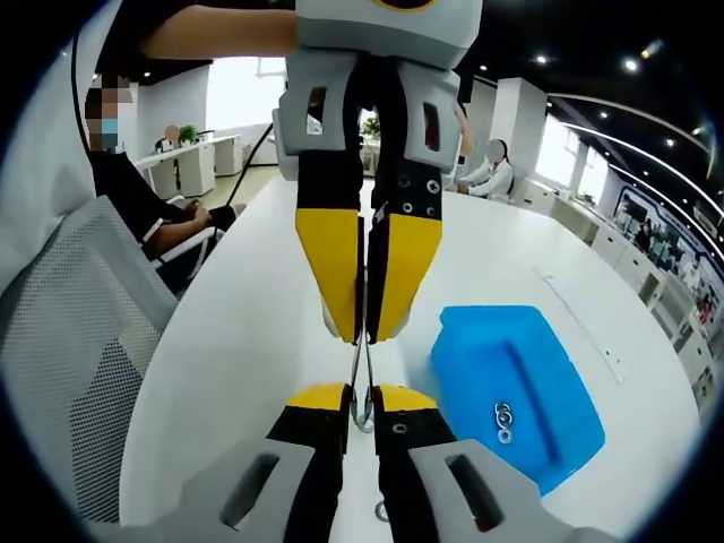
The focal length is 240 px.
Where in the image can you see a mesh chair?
[68,373]

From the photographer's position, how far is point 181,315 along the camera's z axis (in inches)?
7.92

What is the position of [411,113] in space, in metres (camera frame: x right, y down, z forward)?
(0.019, -0.065, 0.078)

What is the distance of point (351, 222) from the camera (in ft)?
0.245

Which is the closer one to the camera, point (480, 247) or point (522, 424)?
point (522, 424)

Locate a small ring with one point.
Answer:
[382,511]

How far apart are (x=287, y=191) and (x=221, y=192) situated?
118.58 inches

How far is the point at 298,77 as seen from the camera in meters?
0.069

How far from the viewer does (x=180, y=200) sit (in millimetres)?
816

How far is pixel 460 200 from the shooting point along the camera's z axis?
678 mm

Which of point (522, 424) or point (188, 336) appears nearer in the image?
point (522, 424)

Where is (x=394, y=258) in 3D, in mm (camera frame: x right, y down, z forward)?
(10, -6, 80)

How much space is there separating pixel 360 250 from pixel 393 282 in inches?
0.61

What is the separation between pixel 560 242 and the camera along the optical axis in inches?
22.55

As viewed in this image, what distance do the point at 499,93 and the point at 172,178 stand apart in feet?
18.761

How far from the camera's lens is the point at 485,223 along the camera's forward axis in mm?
545

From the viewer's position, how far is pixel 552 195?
2.186 meters

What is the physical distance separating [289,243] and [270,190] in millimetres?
290

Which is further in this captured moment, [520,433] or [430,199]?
[520,433]
